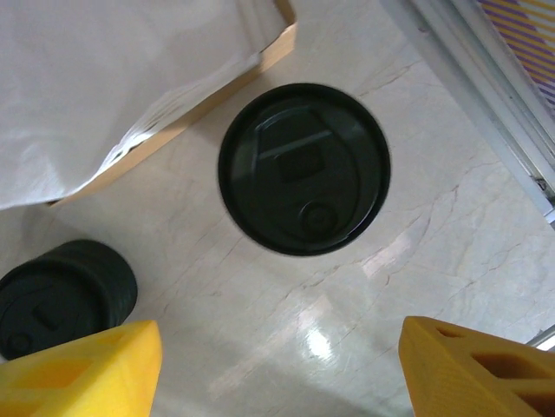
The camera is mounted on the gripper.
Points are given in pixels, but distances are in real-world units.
The distance from the spot at pixel (199,59) to the spot at pixel (371,238) is 0.196m.
From the lens, the spot at pixel (199,59) is about 0.239m away.
Measured from the camera, the spot at pixel (371,238) is 0.293m away.
Comparing how far the spot at pixel (440,214) and the spot at pixel (76,106) are from the camera, the nearer is the spot at pixel (76,106).
The segment joining the spot at pixel (440,307) and the spot at pixel (518,99) has a length of 0.193m.
The Euclidean distance from the spot at pixel (440,214) to the spot at pixel (417,94) measures 0.101m.
The camera sees the spot at pixel (518,99) at a depth of 0.291m.
